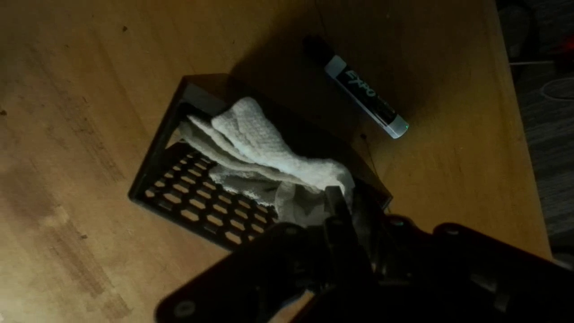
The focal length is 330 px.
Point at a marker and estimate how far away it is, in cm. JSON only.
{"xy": [319, 52], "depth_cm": 28.3}
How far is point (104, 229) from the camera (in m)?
0.34
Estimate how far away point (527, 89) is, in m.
1.17
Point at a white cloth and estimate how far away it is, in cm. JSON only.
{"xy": [252, 144], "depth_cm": 17.3}
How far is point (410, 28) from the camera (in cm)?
28.9
